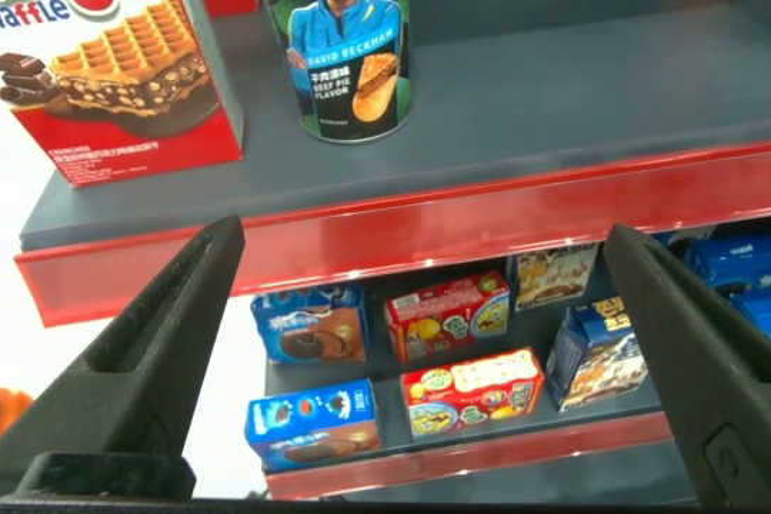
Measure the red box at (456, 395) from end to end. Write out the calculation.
Physical span ≈ 14.6 cm
Edges: (407, 406), (543, 377)
Apparent span = √((543 - 407)² + (406 - 377)²) = 139 px
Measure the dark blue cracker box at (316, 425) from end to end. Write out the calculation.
Physical span ≈ 13.1 cm
Edges: (248, 439), (375, 415)
Apparent span = √((375 - 248)² + (439 - 415)²) = 129 px
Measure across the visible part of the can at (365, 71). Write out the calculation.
Physical span ≈ 5.7 cm
Edges: (290, 71), (409, 71)
Apparent span = 409 - 290 = 119 px
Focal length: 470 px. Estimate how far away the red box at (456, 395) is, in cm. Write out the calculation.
Distance = focal length × physical span / apparent span = 470 × 14.6 / 139 = 49.4 cm
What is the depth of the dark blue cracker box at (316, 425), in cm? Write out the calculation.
Distance = focal length × physical span / apparent span = 470 × 13.1 / 129 = 47.7 cm
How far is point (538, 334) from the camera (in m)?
0.62
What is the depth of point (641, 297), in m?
0.11
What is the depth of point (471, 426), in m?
0.54
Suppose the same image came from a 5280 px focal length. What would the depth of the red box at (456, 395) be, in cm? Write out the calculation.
Distance = focal length × physical span / apparent span = 5280 × 14.6 / 139 = 554.6 cm
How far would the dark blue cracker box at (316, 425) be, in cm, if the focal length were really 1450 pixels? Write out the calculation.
Distance = focal length × physical span / apparent span = 1450 × 13.1 / 129 = 147.2 cm
